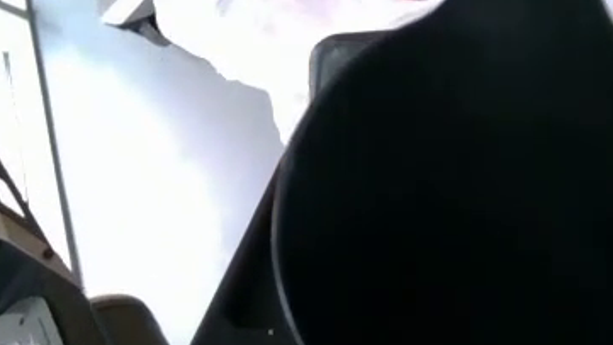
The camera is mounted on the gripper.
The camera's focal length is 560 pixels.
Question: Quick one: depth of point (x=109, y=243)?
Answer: 194 cm

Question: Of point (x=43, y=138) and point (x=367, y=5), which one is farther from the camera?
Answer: point (x=43, y=138)

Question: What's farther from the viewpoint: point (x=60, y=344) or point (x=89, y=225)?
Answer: point (x=89, y=225)

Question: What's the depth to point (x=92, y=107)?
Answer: 223 cm

